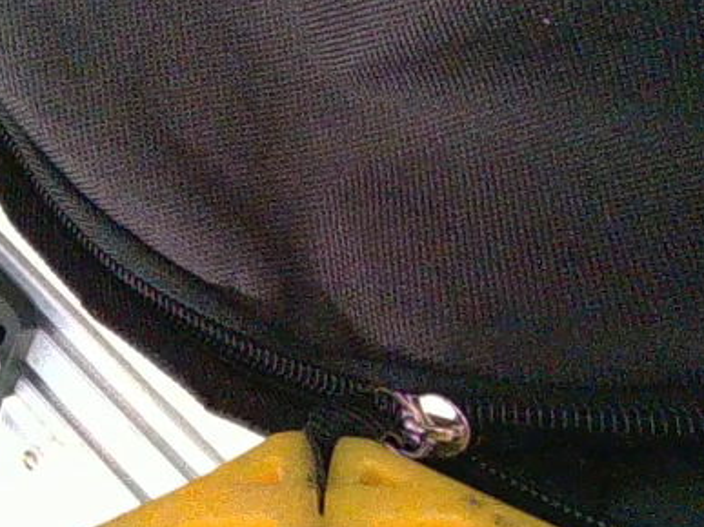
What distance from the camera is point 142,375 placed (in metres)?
0.291

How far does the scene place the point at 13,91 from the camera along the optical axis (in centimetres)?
13.4

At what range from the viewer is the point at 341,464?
0.085m

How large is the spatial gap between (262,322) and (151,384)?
0.595 feet

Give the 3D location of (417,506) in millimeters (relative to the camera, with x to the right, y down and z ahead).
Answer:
(7, 25, 75)

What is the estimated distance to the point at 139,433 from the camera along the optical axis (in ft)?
0.982

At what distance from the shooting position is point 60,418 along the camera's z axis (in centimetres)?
32.4

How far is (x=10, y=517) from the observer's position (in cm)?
36.0

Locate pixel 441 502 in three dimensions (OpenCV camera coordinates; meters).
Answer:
(0.009, 0.024, 0.076)

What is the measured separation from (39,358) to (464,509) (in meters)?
0.295

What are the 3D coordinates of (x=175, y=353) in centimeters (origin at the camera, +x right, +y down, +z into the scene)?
(-3.2, 1.6, 13.1)

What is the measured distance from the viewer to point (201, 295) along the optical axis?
0.129 m

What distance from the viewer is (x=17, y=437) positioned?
1.128 ft

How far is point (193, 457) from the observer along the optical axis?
285 mm
